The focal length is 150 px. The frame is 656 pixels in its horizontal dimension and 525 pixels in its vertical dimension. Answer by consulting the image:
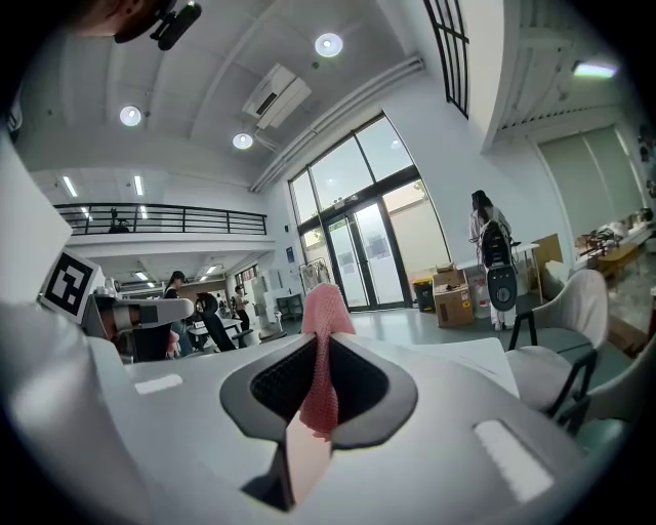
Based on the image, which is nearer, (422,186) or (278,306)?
(422,186)

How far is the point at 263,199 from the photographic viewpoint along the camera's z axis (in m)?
5.181

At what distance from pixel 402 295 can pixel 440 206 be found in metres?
1.793

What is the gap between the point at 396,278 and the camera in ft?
9.665

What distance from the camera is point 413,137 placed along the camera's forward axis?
7.424 feet

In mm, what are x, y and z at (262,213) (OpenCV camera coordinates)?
(-2142, -1539, 5025)

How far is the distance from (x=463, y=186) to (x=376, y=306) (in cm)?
279.4

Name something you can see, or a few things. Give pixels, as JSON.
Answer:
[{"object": "pink cloth", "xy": [325, 308]}]

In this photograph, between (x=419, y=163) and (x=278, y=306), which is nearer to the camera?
(x=419, y=163)

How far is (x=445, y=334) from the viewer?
1.483 meters

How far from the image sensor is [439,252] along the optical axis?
7.998 ft

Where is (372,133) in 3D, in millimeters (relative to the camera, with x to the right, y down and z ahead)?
(1092, -2896, 2965)

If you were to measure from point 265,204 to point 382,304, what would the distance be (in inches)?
188.45

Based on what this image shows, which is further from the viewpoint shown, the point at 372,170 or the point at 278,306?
the point at 278,306

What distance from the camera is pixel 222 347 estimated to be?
871 mm

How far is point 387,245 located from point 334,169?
7.757 ft

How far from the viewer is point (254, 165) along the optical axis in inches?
192.77

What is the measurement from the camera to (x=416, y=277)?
2703 millimetres
